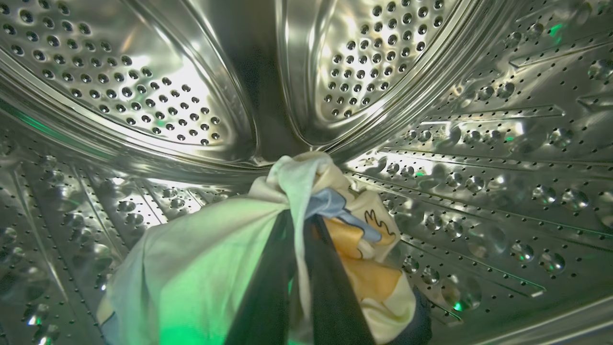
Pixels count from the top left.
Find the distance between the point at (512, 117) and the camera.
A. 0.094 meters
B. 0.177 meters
B.
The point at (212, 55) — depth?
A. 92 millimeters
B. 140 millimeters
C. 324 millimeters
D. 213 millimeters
D.
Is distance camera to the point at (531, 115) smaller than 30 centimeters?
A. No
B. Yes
B.
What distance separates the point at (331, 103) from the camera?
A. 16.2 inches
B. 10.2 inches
B.
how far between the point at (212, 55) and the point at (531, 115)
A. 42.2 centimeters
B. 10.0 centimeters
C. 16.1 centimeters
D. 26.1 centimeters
D.
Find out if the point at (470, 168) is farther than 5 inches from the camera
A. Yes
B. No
A.
